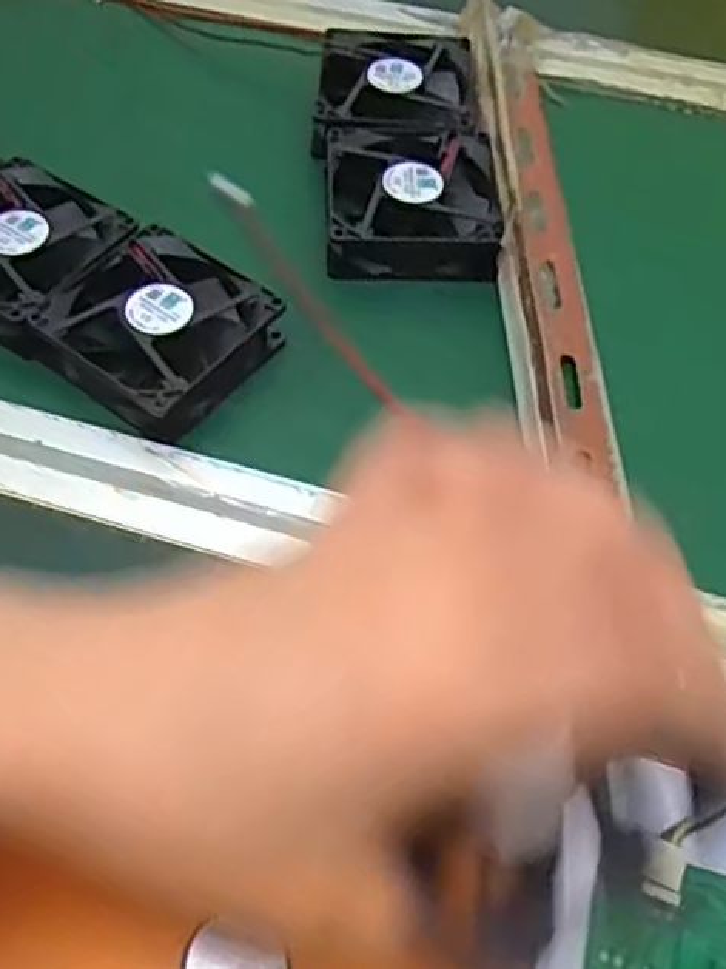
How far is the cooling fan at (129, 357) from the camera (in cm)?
42.0
